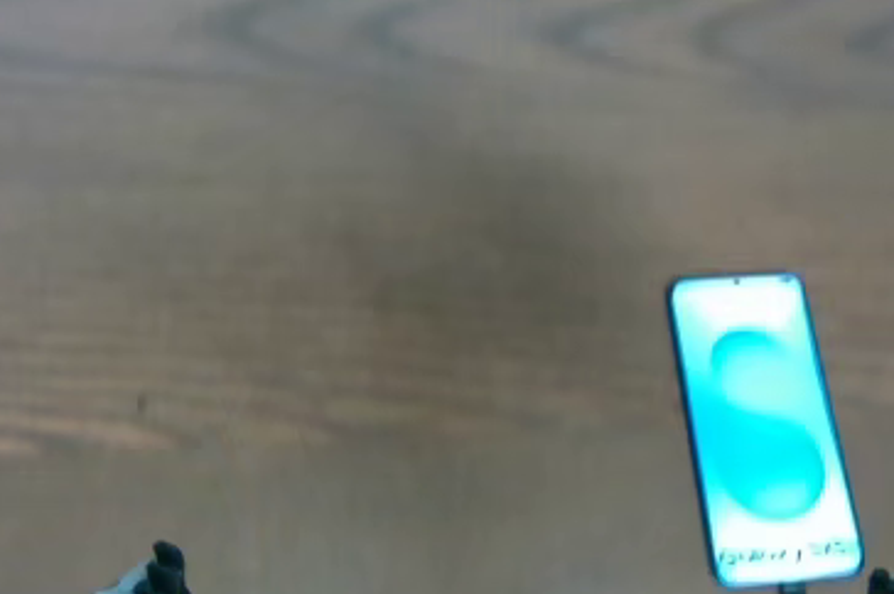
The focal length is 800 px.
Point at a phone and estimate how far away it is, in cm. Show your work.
Position in the image: (779, 511)
Opposite edges: (738, 276), (791, 581)
Span in pixels = √((791 − 738)² + (581 − 276)²) = 310 px
Physical span ≈ 15.7 cm
Distance = focal length × physical span / span in pixels = 800 × 15.7 / 310 = 40.5 cm
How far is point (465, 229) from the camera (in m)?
0.43
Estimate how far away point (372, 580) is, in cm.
36.1
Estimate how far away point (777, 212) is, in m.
0.46
